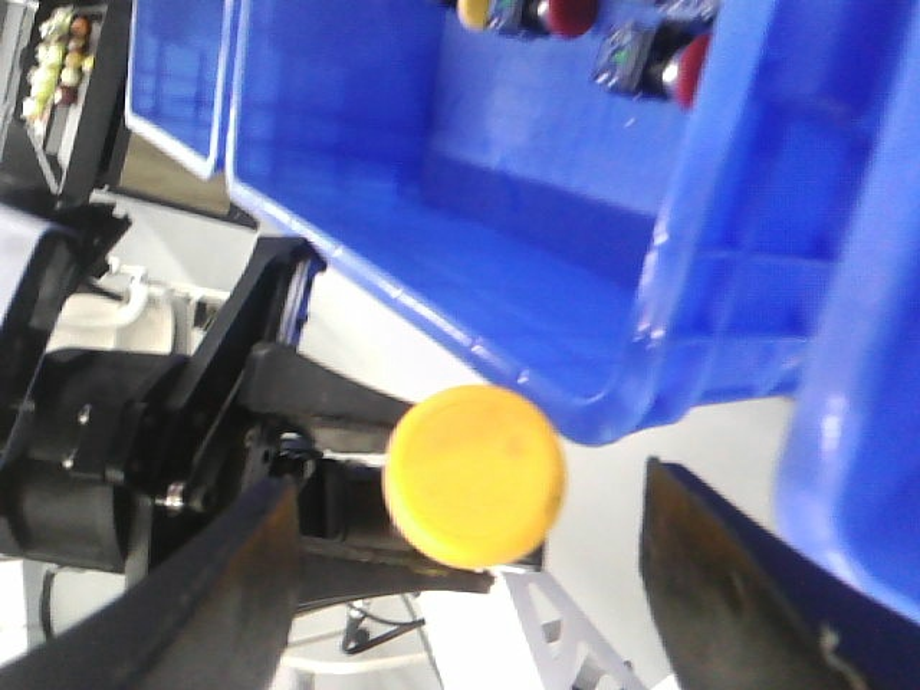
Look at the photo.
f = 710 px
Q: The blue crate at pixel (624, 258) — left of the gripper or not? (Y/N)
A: N
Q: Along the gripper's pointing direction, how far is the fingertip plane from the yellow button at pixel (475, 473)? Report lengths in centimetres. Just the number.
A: 3.6
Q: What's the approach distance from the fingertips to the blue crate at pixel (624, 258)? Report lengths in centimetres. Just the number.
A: 30.8
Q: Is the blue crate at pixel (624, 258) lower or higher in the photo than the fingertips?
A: higher
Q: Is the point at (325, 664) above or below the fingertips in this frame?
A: below
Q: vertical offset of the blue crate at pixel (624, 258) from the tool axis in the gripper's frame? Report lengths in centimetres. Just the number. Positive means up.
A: -3.6
